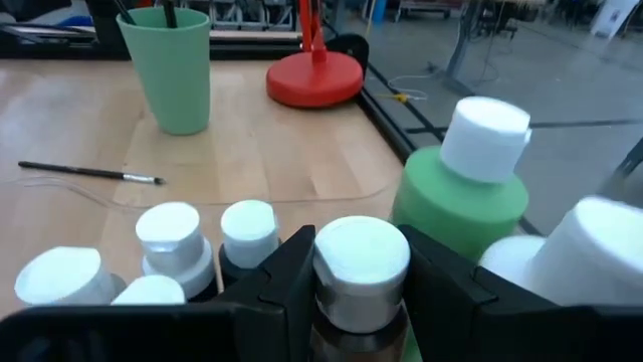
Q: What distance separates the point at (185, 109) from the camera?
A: Around 36.8 centimeters
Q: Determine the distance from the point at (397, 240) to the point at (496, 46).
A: Around 447.3 centimeters
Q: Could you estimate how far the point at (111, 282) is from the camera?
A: Around 13.5 centimeters
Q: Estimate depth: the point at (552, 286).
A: Around 8.3 centimeters
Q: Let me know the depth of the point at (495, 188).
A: Around 12.2 centimeters
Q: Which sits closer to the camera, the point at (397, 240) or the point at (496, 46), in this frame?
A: The point at (397, 240)
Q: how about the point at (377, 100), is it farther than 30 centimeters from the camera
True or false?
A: True
